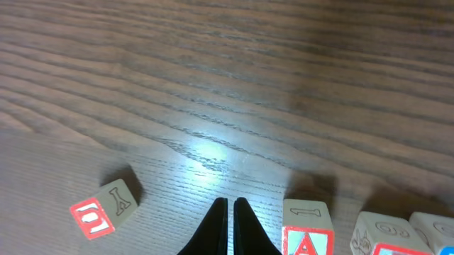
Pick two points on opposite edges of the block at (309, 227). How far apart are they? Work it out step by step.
Actual span ≈ 2.9 cm
Edge pixels: (282, 227), (332, 227)
Span in pixels = 332 - 282 = 50 px
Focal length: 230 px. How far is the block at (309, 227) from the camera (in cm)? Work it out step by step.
Distance from the camera = focal length · actual span / span in pixels = 230 · 2.9 / 50 = 13.3 cm
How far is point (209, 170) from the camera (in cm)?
17.3
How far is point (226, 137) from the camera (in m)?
0.163
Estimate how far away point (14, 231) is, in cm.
24.7
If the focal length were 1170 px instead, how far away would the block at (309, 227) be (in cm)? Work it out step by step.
Distance from the camera = focal length · actual span / span in pixels = 1170 · 2.9 / 50 = 67.9 cm
